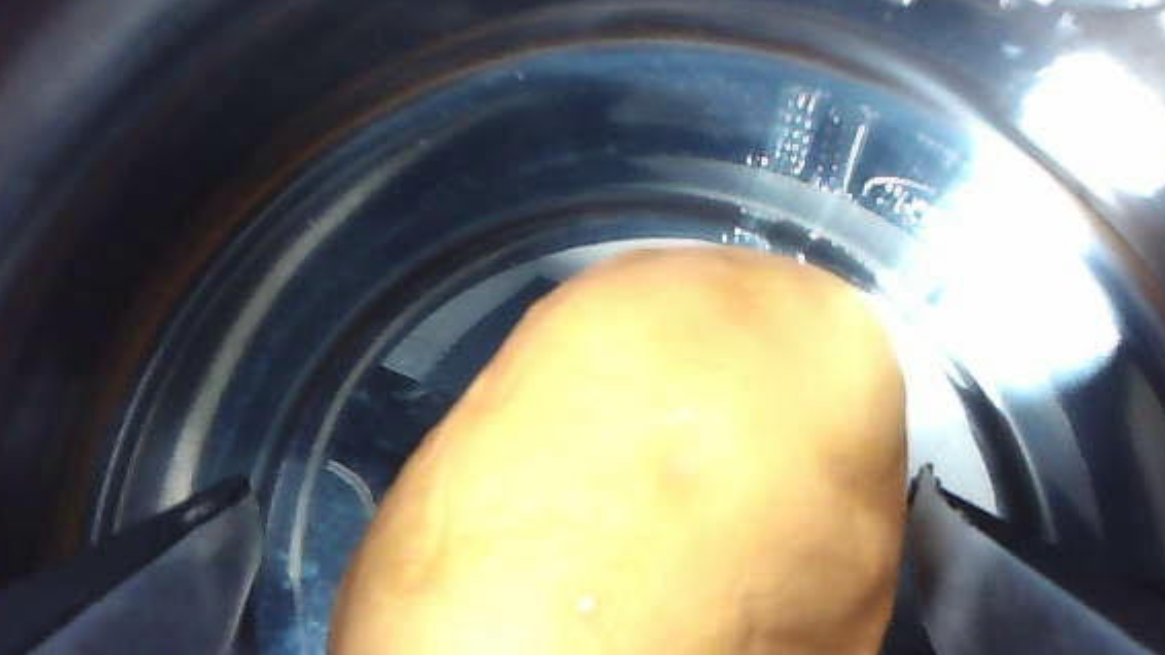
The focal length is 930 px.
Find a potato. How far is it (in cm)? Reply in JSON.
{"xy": [630, 532], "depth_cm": 9.1}
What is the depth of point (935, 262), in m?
0.15
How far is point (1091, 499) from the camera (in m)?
0.14
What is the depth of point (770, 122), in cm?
14.9
